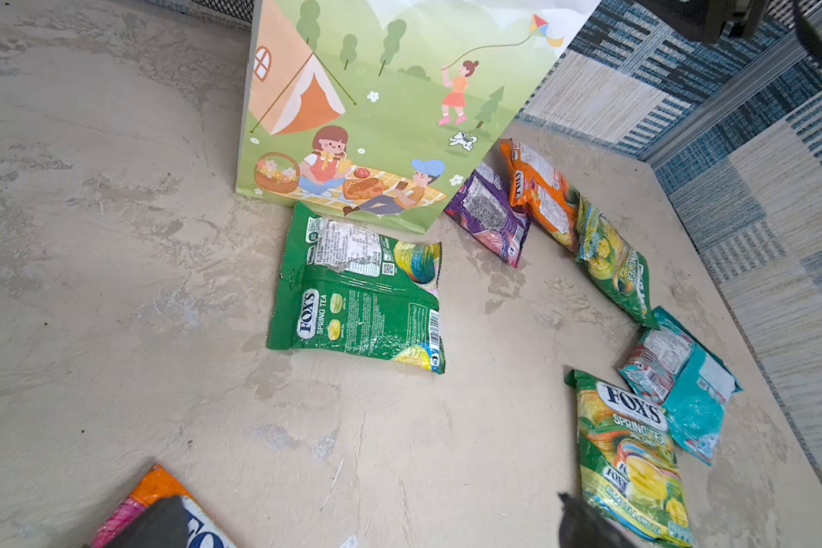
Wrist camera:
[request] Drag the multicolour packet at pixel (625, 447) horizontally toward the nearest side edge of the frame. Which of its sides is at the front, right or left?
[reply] Right
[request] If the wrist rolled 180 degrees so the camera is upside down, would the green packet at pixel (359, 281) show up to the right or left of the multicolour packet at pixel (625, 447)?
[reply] Right
